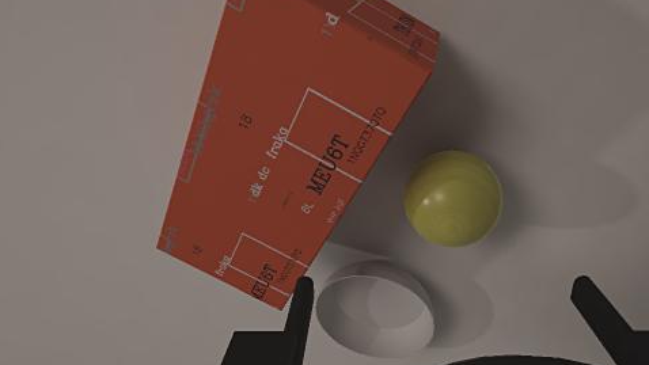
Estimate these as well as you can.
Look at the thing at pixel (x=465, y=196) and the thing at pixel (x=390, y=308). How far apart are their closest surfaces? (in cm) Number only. 4
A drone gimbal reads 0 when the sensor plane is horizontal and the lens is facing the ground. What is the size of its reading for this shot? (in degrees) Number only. 37
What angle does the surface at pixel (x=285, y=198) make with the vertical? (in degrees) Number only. 90
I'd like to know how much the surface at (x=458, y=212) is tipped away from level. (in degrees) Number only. 21
